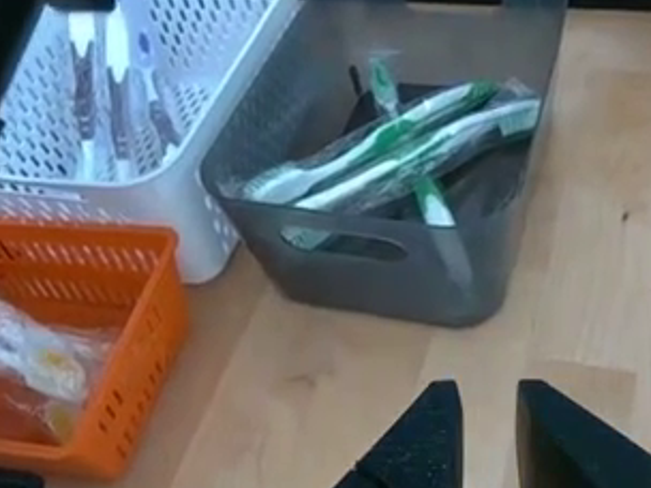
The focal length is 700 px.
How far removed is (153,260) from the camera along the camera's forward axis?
1.109ft

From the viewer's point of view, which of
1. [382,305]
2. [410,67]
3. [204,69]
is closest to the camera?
[382,305]

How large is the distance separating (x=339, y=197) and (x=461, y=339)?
90 millimetres

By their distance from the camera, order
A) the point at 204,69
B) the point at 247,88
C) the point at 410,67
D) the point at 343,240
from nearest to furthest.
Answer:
1. the point at 343,240
2. the point at 247,88
3. the point at 410,67
4. the point at 204,69

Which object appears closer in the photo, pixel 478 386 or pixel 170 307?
pixel 478 386

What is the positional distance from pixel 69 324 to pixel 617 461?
347mm

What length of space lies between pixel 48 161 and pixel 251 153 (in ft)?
0.452

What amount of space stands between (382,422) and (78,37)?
11.34 inches

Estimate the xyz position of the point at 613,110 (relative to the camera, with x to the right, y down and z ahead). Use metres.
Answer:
(0.169, -0.079, 0.394)

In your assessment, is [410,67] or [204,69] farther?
[204,69]

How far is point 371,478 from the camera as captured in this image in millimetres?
71

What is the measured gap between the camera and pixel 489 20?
37.5cm

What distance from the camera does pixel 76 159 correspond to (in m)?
0.428

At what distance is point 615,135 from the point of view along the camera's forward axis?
1.249ft

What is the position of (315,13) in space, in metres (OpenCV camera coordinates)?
(-0.004, -0.129, 0.401)

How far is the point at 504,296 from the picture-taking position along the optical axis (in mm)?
320

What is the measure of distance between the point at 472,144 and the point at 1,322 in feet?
0.803

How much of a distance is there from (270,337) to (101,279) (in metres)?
0.090

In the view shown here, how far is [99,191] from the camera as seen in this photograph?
31.5 cm

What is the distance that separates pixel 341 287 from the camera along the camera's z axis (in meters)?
0.326

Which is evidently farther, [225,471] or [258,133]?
[258,133]

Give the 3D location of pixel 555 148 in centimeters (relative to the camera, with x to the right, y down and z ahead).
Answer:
(13.1, -5.4, 38.5)

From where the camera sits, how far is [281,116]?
0.385m
